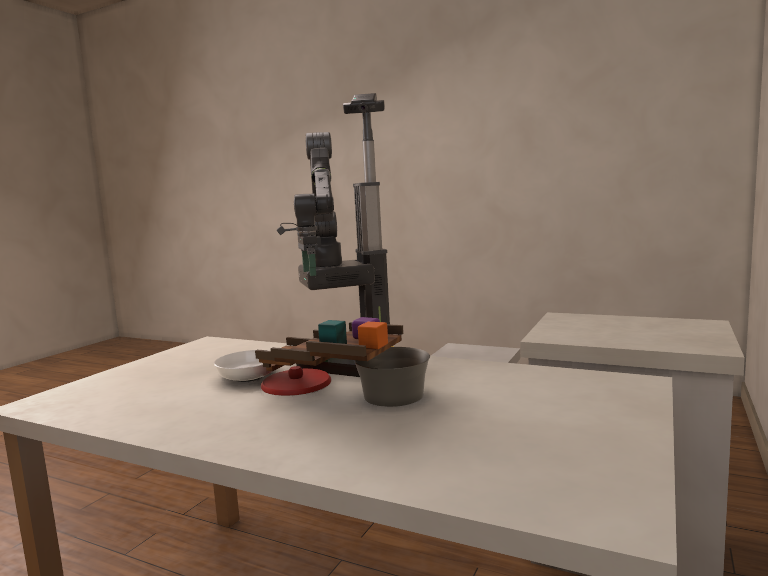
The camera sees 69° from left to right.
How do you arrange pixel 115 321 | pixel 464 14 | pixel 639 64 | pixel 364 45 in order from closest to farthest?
pixel 639 64 → pixel 464 14 → pixel 364 45 → pixel 115 321

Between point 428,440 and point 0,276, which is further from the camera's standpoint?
point 0,276

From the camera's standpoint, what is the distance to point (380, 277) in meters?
2.52

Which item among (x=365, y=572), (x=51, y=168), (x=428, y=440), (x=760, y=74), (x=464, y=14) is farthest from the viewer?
(x=51, y=168)

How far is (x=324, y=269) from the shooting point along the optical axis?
7.846 feet

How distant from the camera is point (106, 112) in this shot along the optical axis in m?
5.08

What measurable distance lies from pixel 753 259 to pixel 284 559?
2.78m

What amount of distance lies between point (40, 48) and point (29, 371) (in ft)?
8.99

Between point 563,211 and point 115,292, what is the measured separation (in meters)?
4.27

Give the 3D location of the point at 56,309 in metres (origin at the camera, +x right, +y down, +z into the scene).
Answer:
(-2.916, 0.191, 4.957)

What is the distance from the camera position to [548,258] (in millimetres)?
3537

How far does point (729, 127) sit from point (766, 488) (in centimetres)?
185.9

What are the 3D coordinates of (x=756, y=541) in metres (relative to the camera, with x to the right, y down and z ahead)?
(1.283, 0.873, 1.918)

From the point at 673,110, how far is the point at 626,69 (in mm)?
351

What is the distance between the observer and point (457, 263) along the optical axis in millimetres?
3816

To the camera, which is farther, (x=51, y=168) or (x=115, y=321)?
(x=115, y=321)

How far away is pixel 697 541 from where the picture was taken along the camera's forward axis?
5.315ft

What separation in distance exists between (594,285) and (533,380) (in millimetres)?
2186

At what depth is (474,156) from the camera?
363.8cm

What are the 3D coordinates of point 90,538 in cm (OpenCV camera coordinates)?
(-113.0, 96.4, 214.3)

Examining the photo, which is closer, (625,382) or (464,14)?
(625,382)

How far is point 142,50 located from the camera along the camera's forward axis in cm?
476.3

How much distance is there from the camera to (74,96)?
198.94 inches
